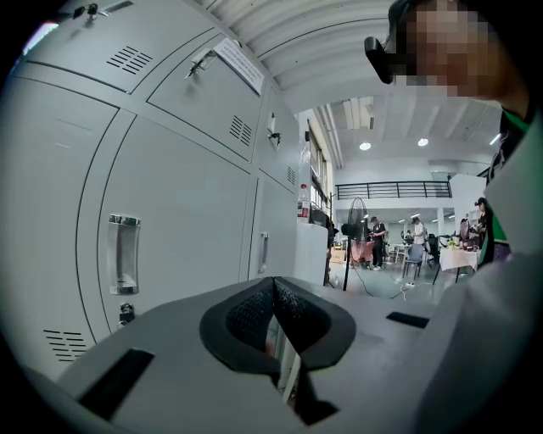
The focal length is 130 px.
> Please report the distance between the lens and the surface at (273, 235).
40.4 centimetres.
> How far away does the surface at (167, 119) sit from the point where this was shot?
14.7 centimetres.
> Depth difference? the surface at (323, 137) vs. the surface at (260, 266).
376.9 centimetres.
